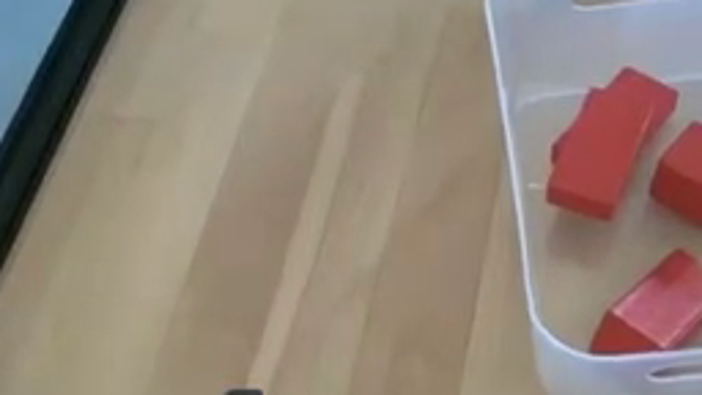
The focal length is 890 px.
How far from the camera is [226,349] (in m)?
0.411

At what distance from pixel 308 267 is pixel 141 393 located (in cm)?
9.9

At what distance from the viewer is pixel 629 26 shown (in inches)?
17.04

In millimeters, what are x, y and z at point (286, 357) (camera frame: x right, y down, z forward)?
(-30, 74, 404)

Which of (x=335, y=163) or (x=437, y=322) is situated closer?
(x=437, y=322)

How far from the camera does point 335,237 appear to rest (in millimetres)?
438

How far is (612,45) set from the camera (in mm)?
444

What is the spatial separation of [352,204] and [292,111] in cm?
7.3

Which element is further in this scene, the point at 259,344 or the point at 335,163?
the point at 335,163

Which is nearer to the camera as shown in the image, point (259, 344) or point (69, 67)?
point (259, 344)

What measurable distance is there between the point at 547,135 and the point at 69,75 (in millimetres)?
269

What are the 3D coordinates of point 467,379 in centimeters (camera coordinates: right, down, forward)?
(5.1, 8.0, 38.4)

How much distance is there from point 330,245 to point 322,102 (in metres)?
0.092

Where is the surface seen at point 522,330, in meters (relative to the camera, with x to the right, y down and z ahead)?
(0.077, 0.060, 0.395)

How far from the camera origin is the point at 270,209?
0.454 metres

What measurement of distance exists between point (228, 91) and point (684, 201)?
0.250 meters

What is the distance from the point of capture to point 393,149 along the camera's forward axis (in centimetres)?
46.4

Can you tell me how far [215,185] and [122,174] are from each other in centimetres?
5.4

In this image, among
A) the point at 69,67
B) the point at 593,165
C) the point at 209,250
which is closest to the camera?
the point at 593,165

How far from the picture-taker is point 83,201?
1.557 ft

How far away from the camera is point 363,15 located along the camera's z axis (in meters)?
0.524

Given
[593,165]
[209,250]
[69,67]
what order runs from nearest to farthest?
[593,165] → [209,250] → [69,67]

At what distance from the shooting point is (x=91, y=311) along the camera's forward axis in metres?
0.434
